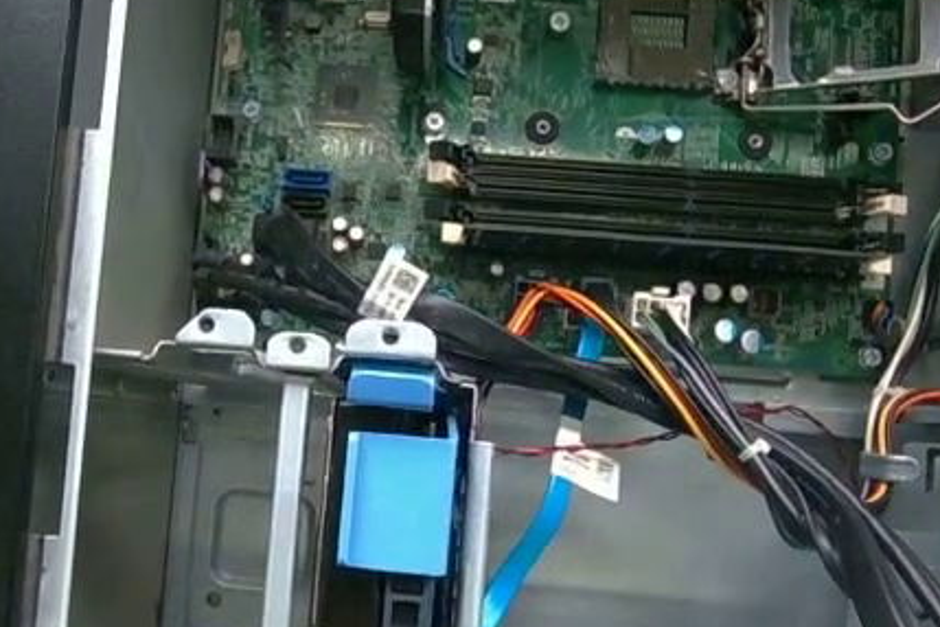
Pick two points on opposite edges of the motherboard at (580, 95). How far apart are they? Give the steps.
Physical span ≈ 23.9 cm
Opposite edges: (218, 72), (894, 115)
Span in pixels = √((894 − 218)² + (115 − 72)²) = 677 px
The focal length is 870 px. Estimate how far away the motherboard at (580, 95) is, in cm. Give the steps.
Distance from the camera = focal length × physical span ÷ span in pixels = 870 × 23.9 ÷ 677 = 30.7 cm
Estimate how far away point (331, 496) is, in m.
0.172
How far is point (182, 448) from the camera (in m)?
0.327
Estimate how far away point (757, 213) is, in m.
0.297
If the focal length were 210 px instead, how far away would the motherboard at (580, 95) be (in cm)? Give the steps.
Distance from the camera = focal length × physical span ÷ span in pixels = 210 × 23.9 ÷ 677 = 7.4 cm
